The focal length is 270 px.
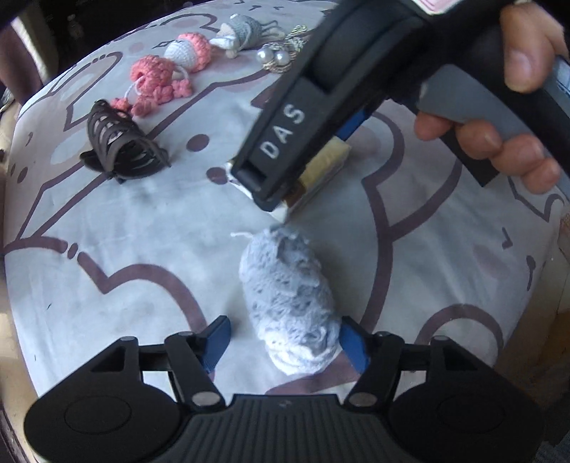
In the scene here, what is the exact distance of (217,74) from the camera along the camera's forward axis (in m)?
0.234

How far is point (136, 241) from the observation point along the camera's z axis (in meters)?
0.172

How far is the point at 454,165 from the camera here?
0.214 metres

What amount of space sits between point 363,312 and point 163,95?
268 mm

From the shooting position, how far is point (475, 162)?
202mm

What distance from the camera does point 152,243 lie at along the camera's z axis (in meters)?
0.172

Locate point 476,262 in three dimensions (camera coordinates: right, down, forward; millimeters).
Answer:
(162, 3, 180)

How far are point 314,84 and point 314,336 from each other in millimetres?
106

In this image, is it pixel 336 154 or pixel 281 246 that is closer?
pixel 281 246

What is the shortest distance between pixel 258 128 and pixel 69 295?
0.190 metres

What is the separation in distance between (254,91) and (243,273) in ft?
0.631

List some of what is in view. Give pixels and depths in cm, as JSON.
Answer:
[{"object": "pink crochet toys", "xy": [160, 85], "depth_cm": 20.2}, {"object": "cartoon-print sheet", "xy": [106, 320], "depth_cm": 15.4}]

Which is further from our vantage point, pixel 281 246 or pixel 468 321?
pixel 468 321

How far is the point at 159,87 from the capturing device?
0.202 meters

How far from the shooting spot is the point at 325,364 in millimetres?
128

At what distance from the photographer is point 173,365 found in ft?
0.249

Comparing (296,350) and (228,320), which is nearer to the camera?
(296,350)

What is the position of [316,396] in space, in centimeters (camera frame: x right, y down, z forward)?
(0.9, 3.6, 6.2)
